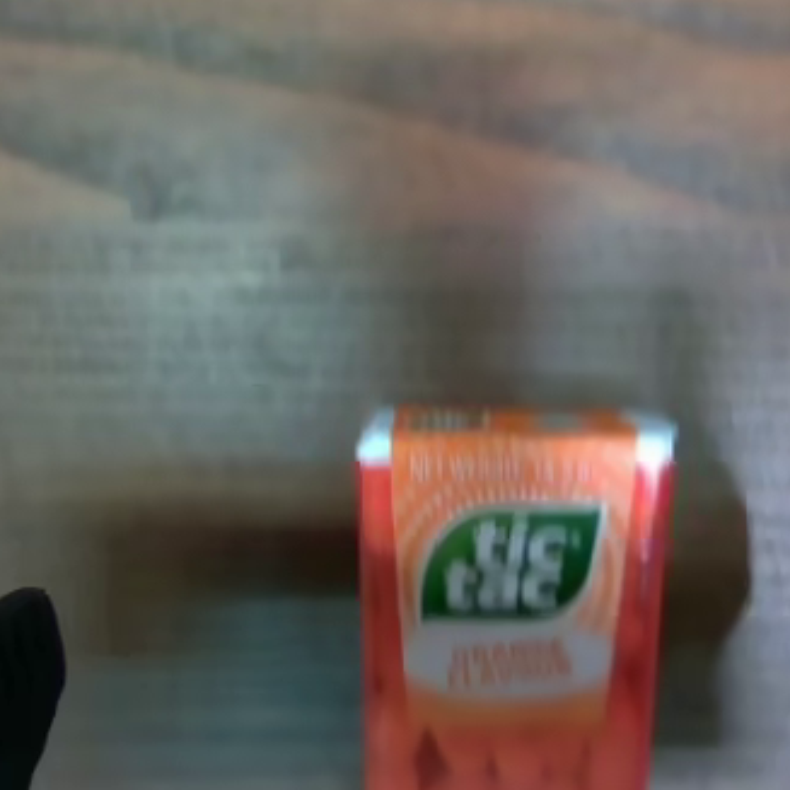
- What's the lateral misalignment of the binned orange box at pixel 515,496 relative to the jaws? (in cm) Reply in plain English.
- 1.0 cm right, roughly.
